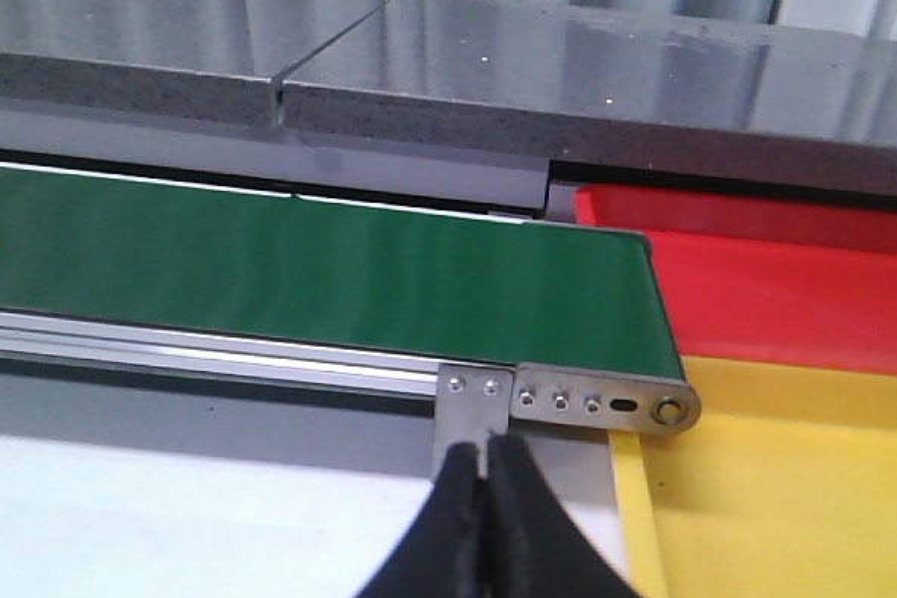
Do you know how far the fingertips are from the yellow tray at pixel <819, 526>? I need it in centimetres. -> 28.7
